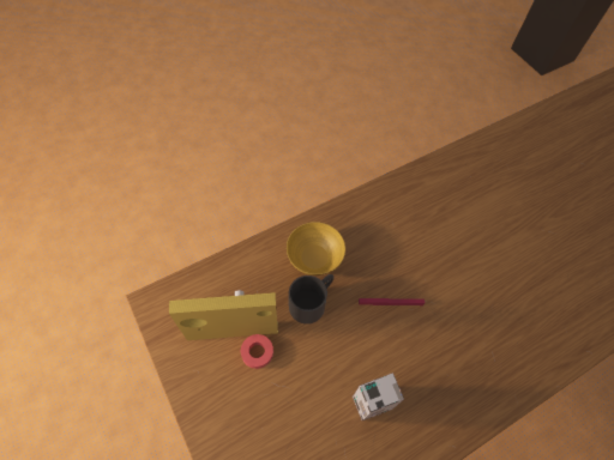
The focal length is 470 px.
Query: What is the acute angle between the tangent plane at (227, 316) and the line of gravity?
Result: roughly 0 deg
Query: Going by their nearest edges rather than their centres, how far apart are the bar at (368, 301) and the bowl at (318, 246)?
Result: roughly 3.1 inches
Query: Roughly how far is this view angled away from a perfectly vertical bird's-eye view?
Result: roughly 30 deg
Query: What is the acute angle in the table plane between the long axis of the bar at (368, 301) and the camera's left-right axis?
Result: roughly 0 deg
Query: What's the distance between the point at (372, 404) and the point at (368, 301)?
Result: roughly 9.5 inches
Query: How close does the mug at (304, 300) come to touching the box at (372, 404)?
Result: roughly 6.5 inches
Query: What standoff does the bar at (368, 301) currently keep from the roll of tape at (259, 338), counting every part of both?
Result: roughly 7.9 inches
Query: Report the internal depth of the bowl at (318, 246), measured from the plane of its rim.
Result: roughly 1.7 inches
